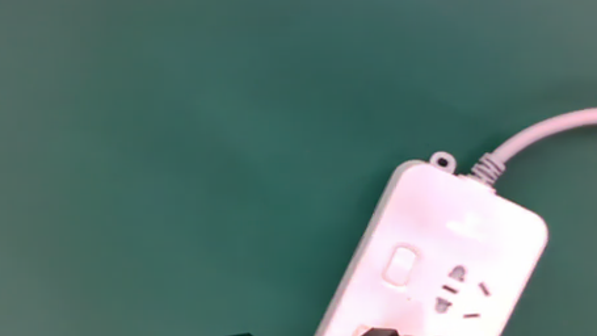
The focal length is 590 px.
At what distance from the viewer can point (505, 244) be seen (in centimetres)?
27.0

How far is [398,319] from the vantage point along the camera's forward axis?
275 millimetres

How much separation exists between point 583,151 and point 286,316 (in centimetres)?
17.1

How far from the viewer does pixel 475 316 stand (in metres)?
0.27

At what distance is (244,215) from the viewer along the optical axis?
0.30 metres

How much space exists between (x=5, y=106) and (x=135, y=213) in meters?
0.08

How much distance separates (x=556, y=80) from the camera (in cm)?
29.1

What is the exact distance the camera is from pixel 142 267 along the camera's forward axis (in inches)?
11.94

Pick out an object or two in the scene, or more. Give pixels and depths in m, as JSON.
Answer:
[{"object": "buttons", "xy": [402, 265], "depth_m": 0.273}]

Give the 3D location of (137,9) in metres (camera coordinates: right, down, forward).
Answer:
(-0.078, -0.077, 0.295)

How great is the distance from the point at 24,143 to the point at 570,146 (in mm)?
272

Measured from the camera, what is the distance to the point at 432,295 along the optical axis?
0.27 meters

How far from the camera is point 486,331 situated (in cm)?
27.5

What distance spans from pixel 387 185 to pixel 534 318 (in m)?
0.10

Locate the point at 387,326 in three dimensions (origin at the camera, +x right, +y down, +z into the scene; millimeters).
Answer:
(42, 74, 276)
